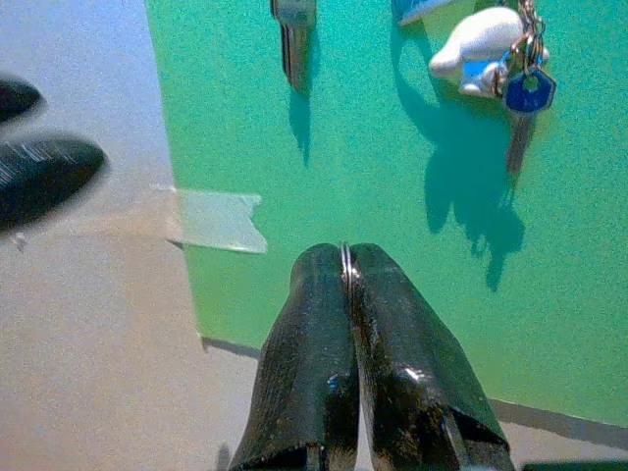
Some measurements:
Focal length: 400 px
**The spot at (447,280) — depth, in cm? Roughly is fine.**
26 cm

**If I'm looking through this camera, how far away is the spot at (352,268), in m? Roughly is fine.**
0.09 m

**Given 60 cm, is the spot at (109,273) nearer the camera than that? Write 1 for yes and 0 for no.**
1

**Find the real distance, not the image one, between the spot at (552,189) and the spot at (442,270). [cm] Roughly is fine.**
8 cm

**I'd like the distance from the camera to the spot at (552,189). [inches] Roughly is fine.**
9 in

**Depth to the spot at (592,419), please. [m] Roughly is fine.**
0.28 m

